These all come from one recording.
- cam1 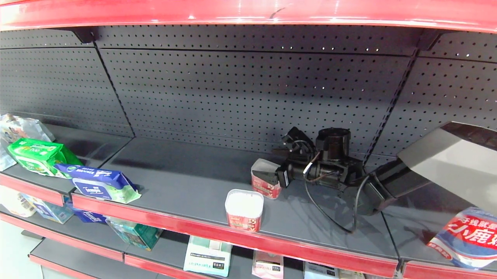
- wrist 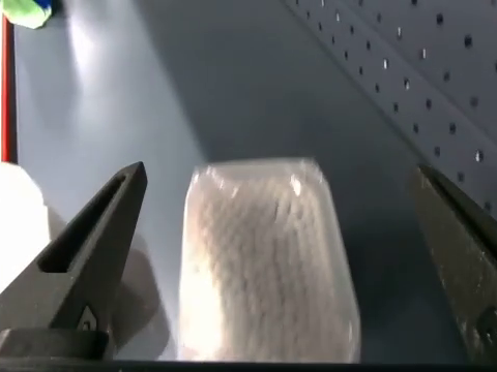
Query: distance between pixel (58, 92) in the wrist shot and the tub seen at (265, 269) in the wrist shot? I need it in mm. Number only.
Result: 274
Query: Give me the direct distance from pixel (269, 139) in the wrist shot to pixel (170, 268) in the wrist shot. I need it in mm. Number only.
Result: 127
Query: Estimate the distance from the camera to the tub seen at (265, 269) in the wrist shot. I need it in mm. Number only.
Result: 126
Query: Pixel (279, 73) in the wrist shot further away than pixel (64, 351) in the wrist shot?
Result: yes
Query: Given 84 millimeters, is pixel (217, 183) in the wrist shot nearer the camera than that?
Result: no
